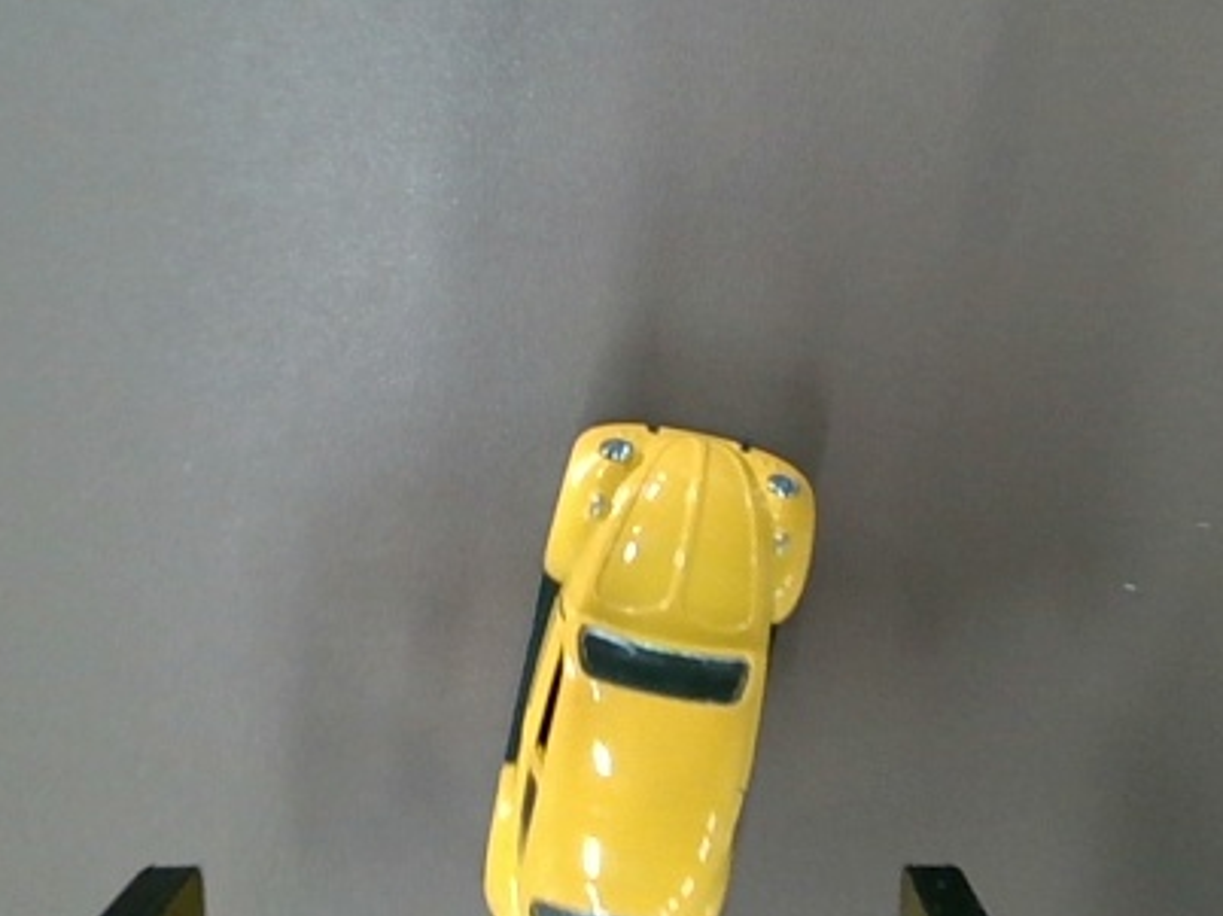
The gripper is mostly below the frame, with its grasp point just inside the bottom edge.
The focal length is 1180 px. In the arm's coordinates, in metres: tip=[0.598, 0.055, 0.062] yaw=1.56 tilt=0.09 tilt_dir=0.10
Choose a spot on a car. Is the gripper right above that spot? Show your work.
Car: at (646, 710)
Spot straight below the gripper: (567, 769)
Error right in the picture ≈ 0.013 m
Error up in the picture ≈ 0.010 m
Picture right, in the arm's axes = (cos(yaw), sin(yaw)) = (cos(1.56), sin(1.56)) = (0.011, 1.000)
Picture up, in the arm's axes = (-sin(yaw), cos(yaw)) = (-1.000, 0.011)
Move = error right * picture right + error up * picture up = 0.013 * (0.011, 1.000) + 0.010 * (-1.000, 0.011) = (-0.010, 0.013) m
New position = tip + move = (0.598, 0.055) + (-0.010, 0.013) = (0.588, 0.068) m
Length of the move = sqrt((-0.010)^2 + 0.013^2) = 0.016 m
Lined up (within 0.02 m)? 0.016 < 0.02, so yes
